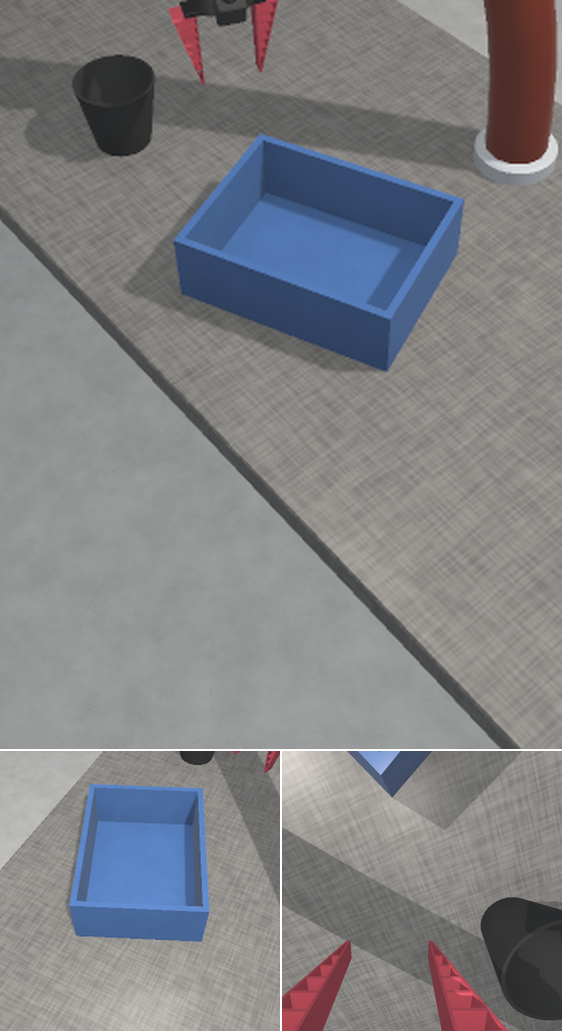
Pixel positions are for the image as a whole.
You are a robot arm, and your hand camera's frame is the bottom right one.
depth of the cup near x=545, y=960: 0.203m.
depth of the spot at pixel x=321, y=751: 0.163m.
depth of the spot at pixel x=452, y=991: 0.100m.
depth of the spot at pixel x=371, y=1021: 0.259m.
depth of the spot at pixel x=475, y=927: 0.225m.
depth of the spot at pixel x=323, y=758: 0.165m.
